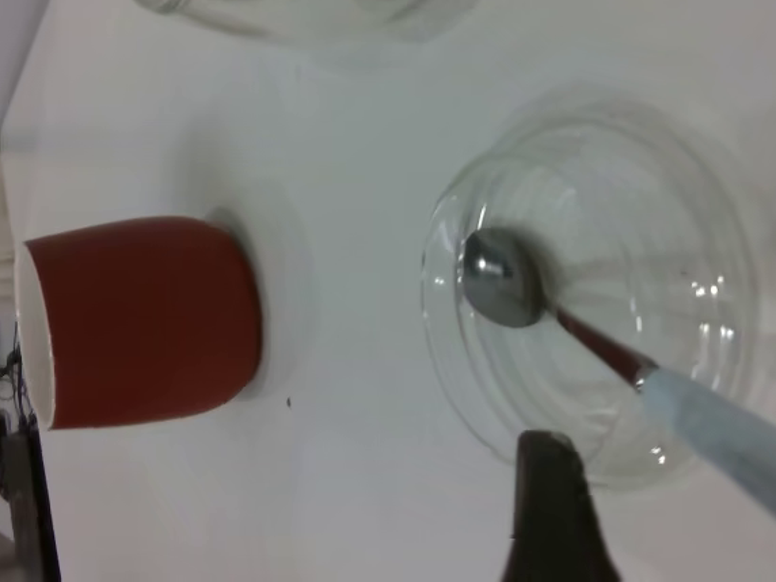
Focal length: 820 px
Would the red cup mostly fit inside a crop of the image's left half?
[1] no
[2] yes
2
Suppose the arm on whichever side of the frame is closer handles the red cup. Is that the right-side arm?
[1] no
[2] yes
1
